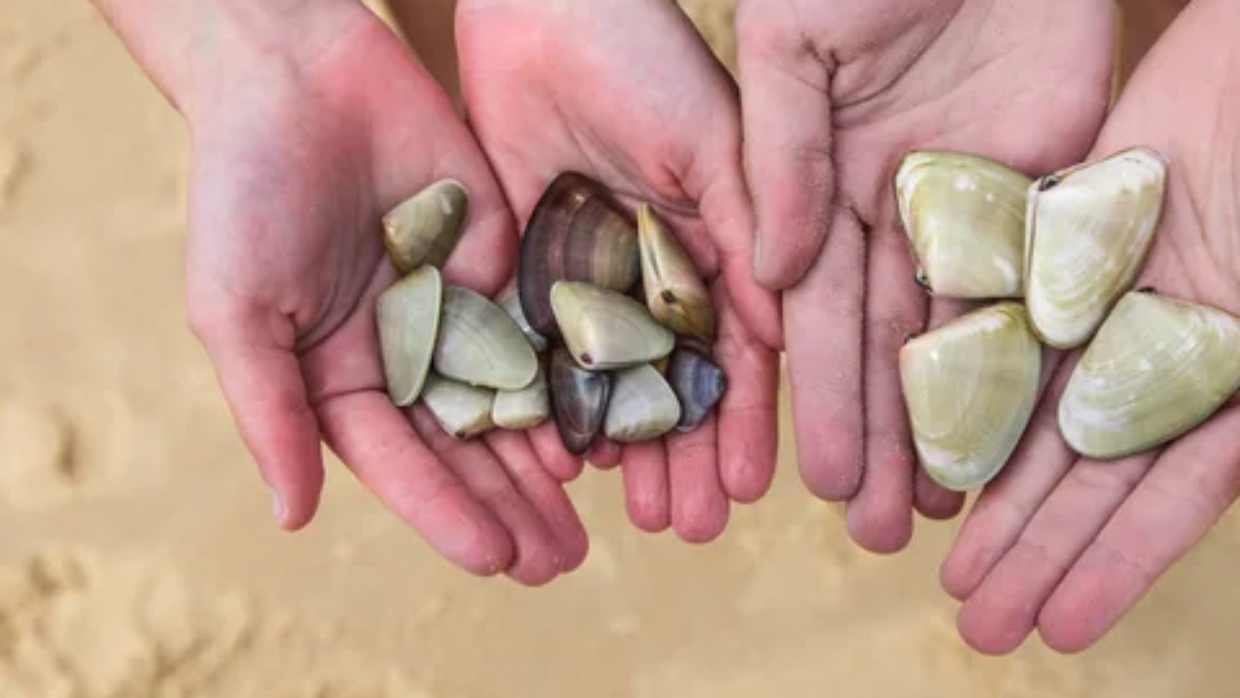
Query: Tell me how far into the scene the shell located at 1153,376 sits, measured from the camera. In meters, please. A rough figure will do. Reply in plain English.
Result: Measured from the camera, the shell located at 1153,376 is 0.54 m away.
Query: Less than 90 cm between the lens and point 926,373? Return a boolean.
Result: true
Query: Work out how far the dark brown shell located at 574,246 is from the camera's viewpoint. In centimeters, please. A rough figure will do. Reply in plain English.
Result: Along the camera's viewing axis, the dark brown shell located at 574,246 is 58 cm out.
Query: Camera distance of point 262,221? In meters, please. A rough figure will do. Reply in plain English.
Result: From the viewpoint of this photo, point 262,221 is 0.54 m away.
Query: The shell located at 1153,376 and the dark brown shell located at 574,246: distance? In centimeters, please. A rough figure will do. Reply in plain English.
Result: The segment joining the shell located at 1153,376 and the dark brown shell located at 574,246 has a length of 15 cm.
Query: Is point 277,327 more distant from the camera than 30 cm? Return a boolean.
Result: true
